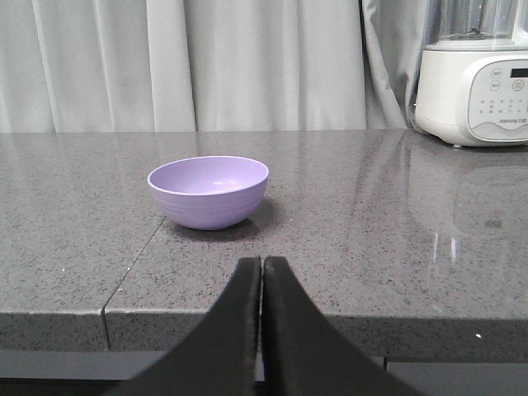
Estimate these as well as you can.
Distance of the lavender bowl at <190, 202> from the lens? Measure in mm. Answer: Depth: 399 mm.
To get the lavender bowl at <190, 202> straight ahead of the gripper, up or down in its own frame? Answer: Shift down.
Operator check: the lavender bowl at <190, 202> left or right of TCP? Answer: Left, that's it.
